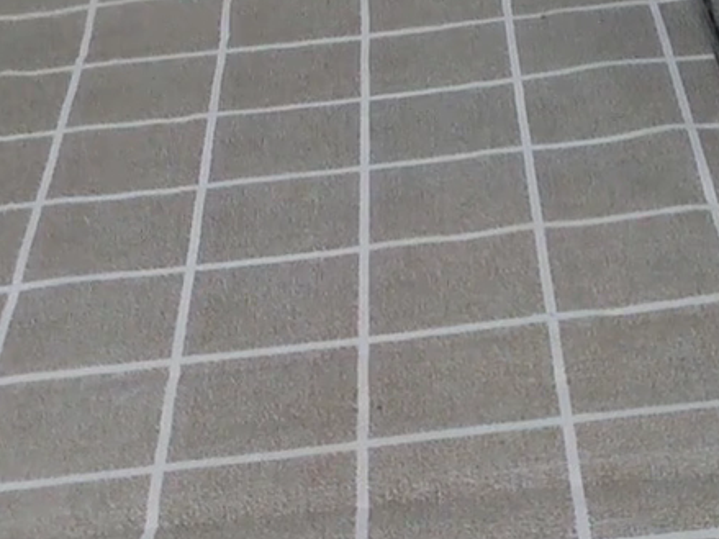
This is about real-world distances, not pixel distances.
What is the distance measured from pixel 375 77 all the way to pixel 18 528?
0.201 metres

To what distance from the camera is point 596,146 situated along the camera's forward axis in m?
0.427

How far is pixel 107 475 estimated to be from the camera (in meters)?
0.346

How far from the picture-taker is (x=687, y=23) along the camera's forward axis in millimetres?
473

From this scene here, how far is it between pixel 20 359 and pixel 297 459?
3.47 inches

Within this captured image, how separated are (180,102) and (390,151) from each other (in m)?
0.079

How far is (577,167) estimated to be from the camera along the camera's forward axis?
0.419 meters

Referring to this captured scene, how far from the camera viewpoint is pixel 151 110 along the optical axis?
0.480 meters

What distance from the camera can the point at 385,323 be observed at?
0.376 metres

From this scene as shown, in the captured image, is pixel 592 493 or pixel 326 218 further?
pixel 326 218

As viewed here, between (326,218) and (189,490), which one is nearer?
(189,490)

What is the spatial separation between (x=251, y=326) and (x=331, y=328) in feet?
0.071

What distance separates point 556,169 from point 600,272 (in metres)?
0.051

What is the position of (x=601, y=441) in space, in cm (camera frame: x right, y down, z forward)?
(5.5, 3.9, 32.9)

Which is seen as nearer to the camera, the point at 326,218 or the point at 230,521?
the point at 230,521

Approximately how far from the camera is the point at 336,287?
391 millimetres

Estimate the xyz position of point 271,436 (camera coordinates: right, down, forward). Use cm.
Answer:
(-2.1, 3.9, 34.8)

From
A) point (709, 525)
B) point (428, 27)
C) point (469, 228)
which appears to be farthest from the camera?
point (428, 27)

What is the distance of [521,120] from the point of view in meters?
0.444

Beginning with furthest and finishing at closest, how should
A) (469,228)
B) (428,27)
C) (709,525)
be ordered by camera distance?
(428,27) > (469,228) > (709,525)

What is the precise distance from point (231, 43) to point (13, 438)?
190 millimetres

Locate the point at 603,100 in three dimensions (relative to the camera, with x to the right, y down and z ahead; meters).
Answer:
(0.073, -0.051, 0.445)

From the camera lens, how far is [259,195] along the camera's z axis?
43.2 centimetres
